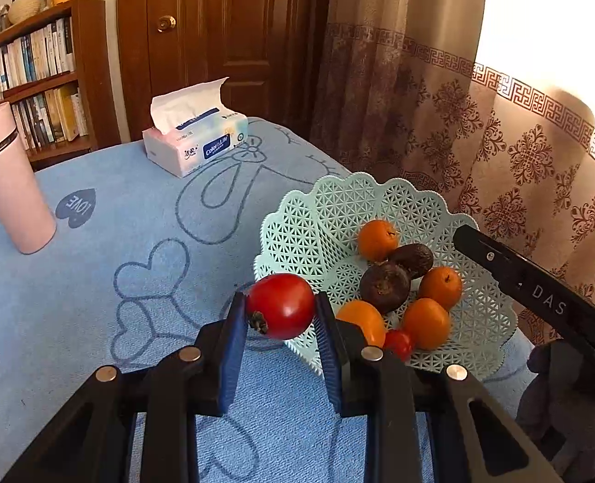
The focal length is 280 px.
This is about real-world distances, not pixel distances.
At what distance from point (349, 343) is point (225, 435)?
0.416 feet

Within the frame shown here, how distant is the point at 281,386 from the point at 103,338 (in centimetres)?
14.3

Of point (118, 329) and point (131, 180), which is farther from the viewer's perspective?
point (131, 180)

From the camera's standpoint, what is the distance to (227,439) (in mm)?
146

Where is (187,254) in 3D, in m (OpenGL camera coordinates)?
(-0.101, -0.013, -0.248)

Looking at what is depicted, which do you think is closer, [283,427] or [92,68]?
[283,427]

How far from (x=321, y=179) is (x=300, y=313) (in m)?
0.169

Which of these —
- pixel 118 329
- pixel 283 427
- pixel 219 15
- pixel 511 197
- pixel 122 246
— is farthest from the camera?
pixel 219 15

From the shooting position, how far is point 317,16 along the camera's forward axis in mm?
849

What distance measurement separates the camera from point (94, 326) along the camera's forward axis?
0.592 feet

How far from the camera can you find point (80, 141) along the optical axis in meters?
0.765

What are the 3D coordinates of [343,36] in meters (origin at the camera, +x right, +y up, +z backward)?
(0.153, 0.633, -0.702)

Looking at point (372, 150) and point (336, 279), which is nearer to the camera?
point (336, 279)

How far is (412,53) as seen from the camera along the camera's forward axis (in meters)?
0.658

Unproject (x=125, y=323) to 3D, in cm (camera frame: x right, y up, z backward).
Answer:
(-13.6, -6.8, -19.0)

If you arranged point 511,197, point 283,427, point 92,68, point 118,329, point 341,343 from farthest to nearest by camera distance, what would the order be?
point 92,68 > point 511,197 > point 118,329 > point 283,427 > point 341,343

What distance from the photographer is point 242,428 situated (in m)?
0.153

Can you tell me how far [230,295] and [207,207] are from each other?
0.115m

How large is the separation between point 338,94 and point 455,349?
33.20 inches

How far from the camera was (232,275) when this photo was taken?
23.9 cm

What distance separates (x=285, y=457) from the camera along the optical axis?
5.56 inches

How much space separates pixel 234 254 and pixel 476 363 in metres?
0.222

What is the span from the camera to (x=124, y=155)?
36.1cm
